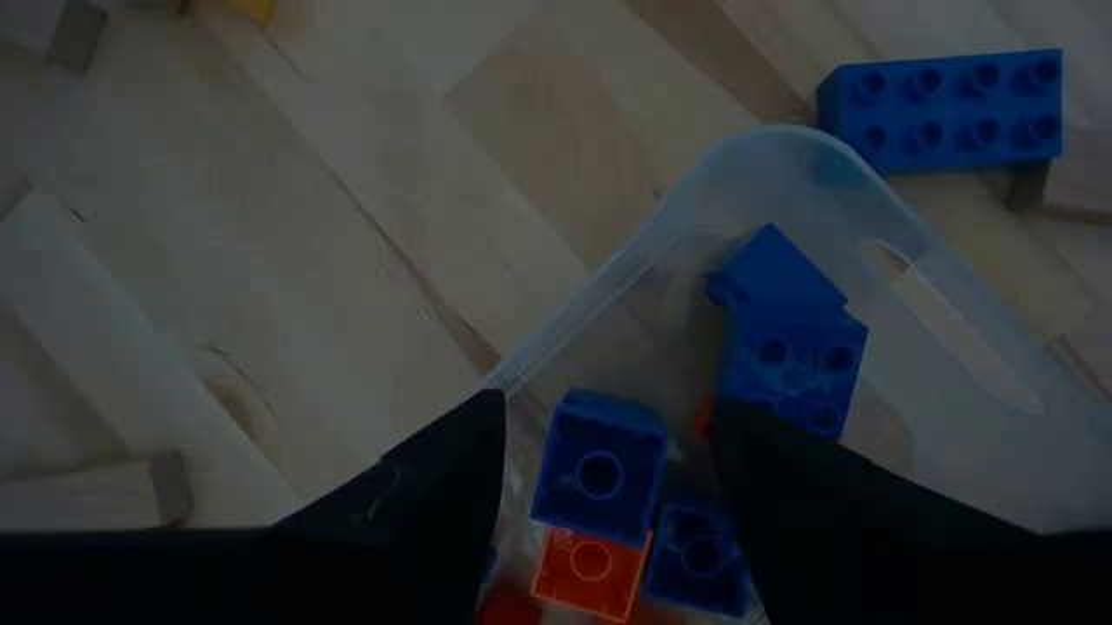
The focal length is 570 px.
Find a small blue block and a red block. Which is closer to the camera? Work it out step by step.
Small blue block: pixel (608, 434), depth: about 15.5 cm
Red block: pixel (588, 572), depth: about 17.7 cm
Comparison: 15.5 < 17.7
Closer: small blue block
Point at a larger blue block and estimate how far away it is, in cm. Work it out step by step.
Pixel: (959, 111)
Opposite edges: (938, 59), (946, 168)
Span in the image = sqrt((946 - 938)^2 + (168 - 59)^2) = 109 px
Real span: about 3.2 cm
Distance = focal length * real span / span in the image = 570 * 3.2 / 109 = 16.7 cm
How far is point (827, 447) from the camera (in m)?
0.08
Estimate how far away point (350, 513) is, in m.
0.06
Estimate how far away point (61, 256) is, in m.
0.21
